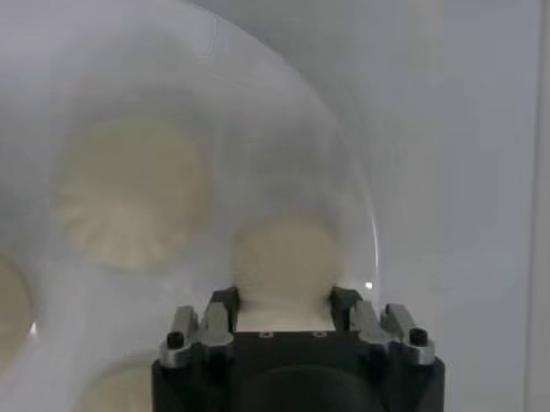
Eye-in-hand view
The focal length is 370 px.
<question>Camera distance of the spot at x=415, y=21, in centimetres? Leave out the unit.</question>
<answer>27.4</answer>
<question>How far would I have to move to get from the spot at x=415, y=21 to the spot at x=460, y=31 in a straight line, in centimetres? Leave out the unit.</question>
<answer>4.4</answer>
<question>How far back from the lens is the spot at x=399, y=91, in centimetres? Leave out the unit.</question>
<answer>27.3</answer>
<question>Find the distance between the spot at x=411, y=102 and the spot at x=509, y=211. Report lengths in centimetres. Leave out the unit.</question>
<answer>13.6</answer>
<question>Compare the spot at x=411, y=102 with the spot at x=25, y=64: which one is closer to the camera?</question>
<answer>spot at x=25, y=64</answer>
<question>Can you tell how far the spot at x=276, y=288 is from the camera, in centimetres? Leave out the unit.</question>
<answer>22.8</answer>
<question>Say the depth of the spot at x=509, y=211. Report lengths in centimetres. Leave out the unit.</question>
<answer>32.0</answer>
